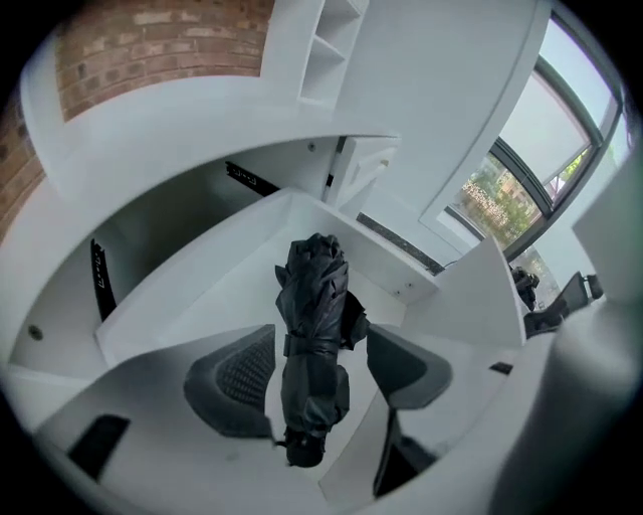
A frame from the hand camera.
(1) Give the depth of the open drawer near x=217, y=293 relative to the camera. Answer in cm. Digits only.
Solution: 20
(2) If you measured straight from the open drawer near x=217, y=293 to the spot at pixel x=457, y=276 with a ruler, what would you get, in cm? Digits only.
Solution: 35
(3) How much distance separates the camera from the spot at pixel x=376, y=196, in cm? Digits only.
Solution: 107
(4) Quick one: the spot at pixel x=270, y=178 or the spot at pixel x=457, y=276, which is farther out from the camera?
Solution: spot at pixel x=270, y=178
(5) Does the gap between the lens and the spot at pixel x=447, y=244 exceed 200 cm? True or false?
Solution: false
